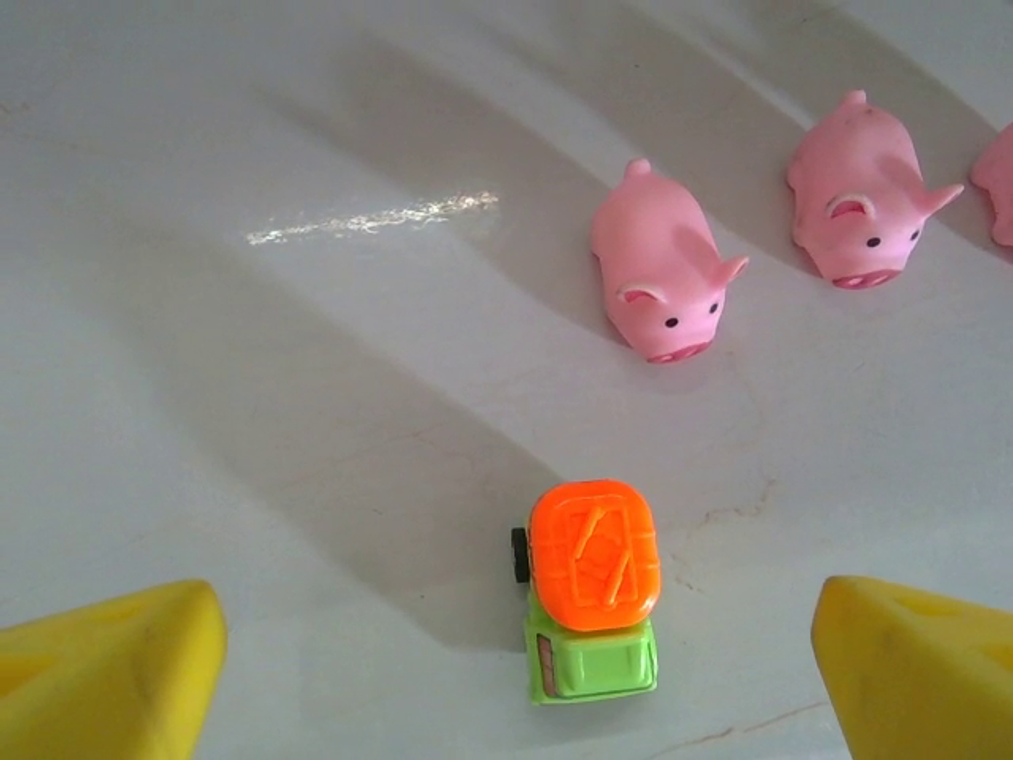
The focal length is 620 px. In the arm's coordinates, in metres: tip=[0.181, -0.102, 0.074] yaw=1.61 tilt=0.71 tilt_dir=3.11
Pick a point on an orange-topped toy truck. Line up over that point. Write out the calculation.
Orange-topped toy truck: at (591, 578)
Going straight down, the gripper lands at: (503, 584)
Gap right in the picture ≈ 0.016 m
Gap up in the picture ≈ 0.003 m
Picture right, in the arm's axes = (cos(yaw), sin(yaw)) = (cos(1.61), sin(1.61)) = (-0.039, 0.999)
Picture up, in the arm's axes = (-sin(yaw), cos(yaw)) = (-0.999, -0.039)
Move = gap right · picture right + gap up · picture up = 0.016 · (-0.039, 0.999) + 0.003 · (-0.999, -0.039) = (-0.004, 0.016) m
Goal = tip + move = (0.181, -0.102) + (-0.004, 0.016) = (0.177, -0.086) m
Length of the move = √((-0.004)² + 0.016²) = 0.016 m
Already lined up (within 0.02 m)? 0.016 < 0.02, so yes
